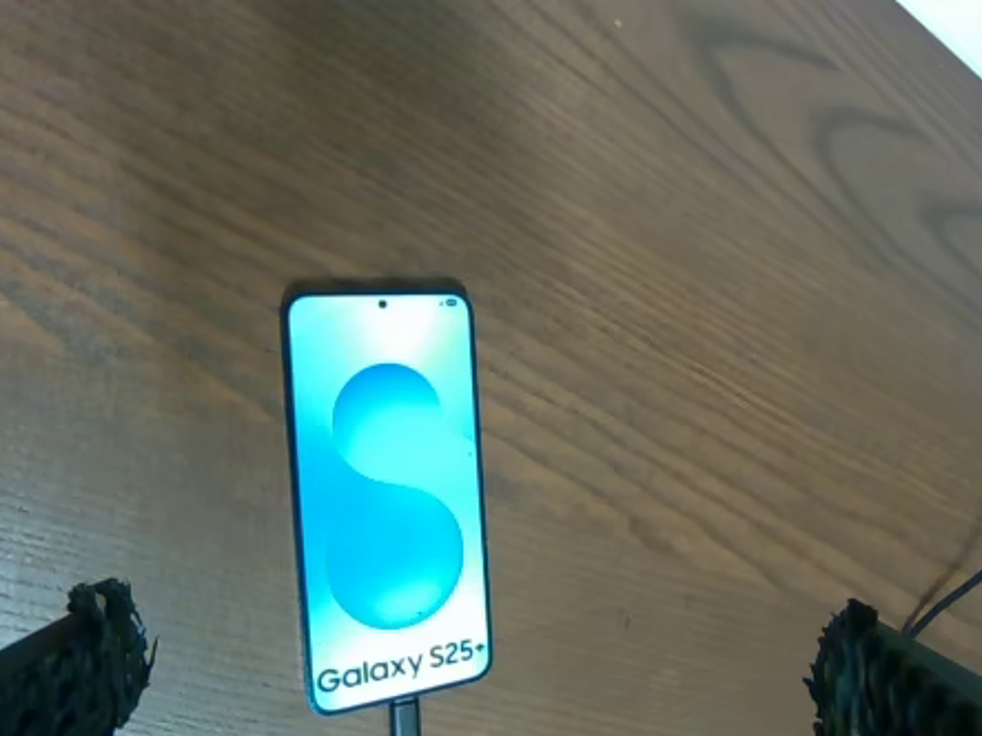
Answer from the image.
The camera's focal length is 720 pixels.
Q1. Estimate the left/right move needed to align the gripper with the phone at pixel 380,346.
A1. left: 3.7 centimetres

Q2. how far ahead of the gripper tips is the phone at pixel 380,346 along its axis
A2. 18.3 centimetres

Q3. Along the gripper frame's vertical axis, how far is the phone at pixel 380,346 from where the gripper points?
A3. down: 3.0 centimetres

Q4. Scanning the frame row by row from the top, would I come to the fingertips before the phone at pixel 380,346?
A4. no

